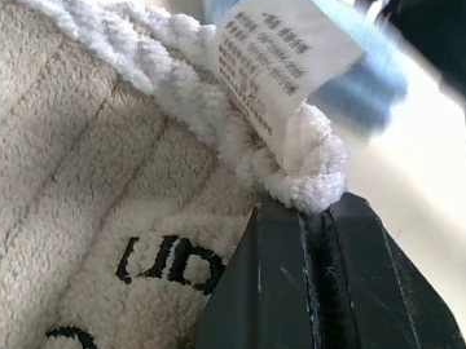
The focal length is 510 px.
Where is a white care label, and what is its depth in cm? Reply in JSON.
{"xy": [281, 47], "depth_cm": 9.1}
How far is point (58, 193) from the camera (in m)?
0.100
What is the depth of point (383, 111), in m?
0.363
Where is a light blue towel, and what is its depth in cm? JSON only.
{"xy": [359, 97], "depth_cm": 35.3}
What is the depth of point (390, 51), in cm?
40.5
